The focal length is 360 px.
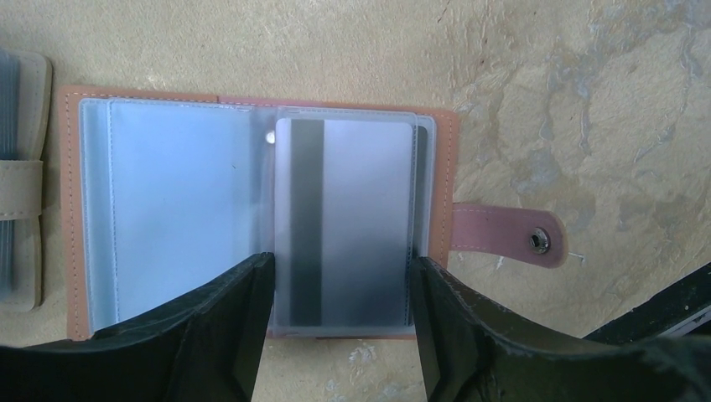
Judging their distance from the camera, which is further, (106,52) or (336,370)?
(336,370)

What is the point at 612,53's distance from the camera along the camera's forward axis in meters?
0.166

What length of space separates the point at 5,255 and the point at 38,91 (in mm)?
64

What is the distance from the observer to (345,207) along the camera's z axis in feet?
0.479

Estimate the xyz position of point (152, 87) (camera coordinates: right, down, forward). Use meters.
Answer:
(-0.085, -0.047, 0.147)

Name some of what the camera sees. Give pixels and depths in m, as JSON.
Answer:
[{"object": "card holder", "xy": [74, 209], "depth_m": 0.149}, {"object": "pale grey credit card", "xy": [352, 209], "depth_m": 0.147}, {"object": "snap strap", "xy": [507, 234], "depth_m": 0.152}]

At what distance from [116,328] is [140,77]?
0.369ft

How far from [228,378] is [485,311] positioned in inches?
2.71

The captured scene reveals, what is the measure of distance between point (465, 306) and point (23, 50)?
186 mm

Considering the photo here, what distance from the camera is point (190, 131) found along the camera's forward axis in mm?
141

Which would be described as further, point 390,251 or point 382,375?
point 382,375

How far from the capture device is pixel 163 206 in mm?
143

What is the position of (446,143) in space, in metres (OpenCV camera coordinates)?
(0.037, -0.026, 0.156)

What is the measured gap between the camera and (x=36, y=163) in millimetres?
136

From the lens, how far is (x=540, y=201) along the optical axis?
170 millimetres

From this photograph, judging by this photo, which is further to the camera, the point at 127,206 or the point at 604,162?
the point at 604,162

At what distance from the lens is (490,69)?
16.1 cm

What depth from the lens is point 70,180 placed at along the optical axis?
14.7cm
